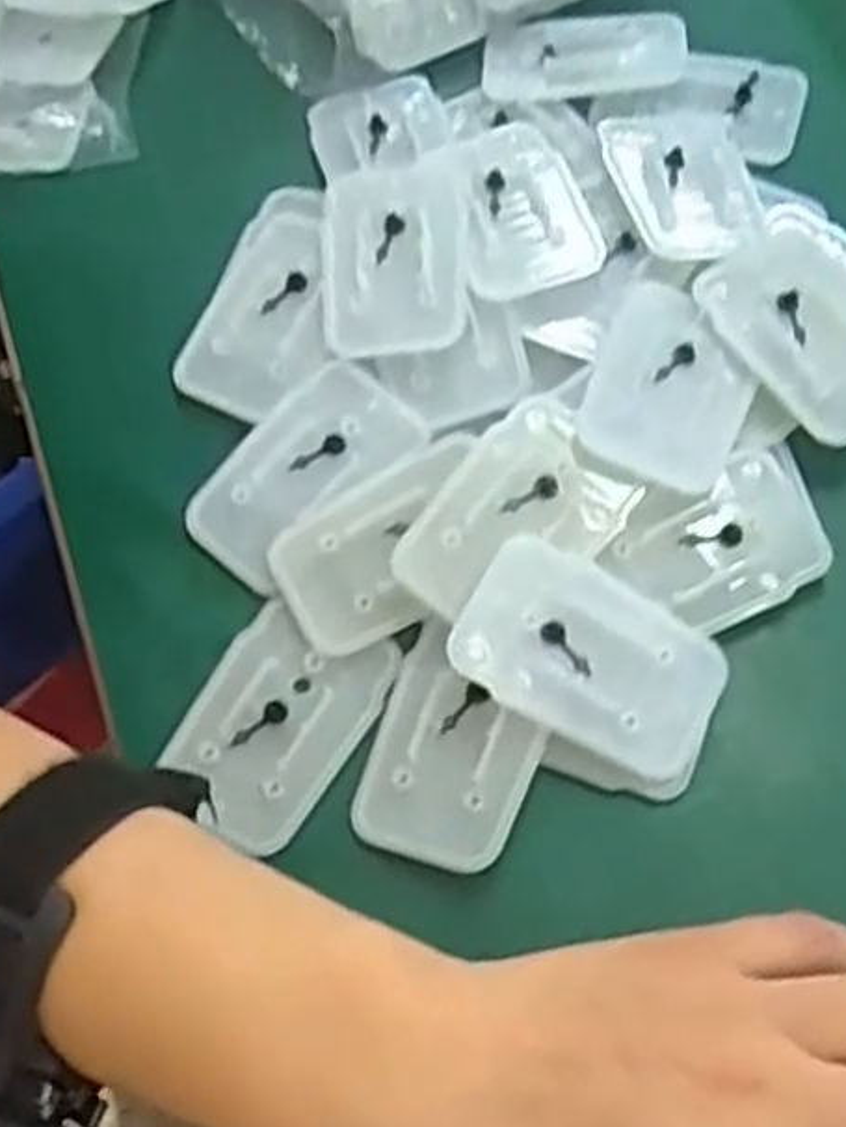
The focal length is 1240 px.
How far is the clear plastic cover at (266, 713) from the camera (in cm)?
33.3
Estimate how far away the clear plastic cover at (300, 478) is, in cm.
35.7
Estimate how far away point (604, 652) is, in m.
0.322
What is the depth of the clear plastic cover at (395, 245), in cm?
37.4
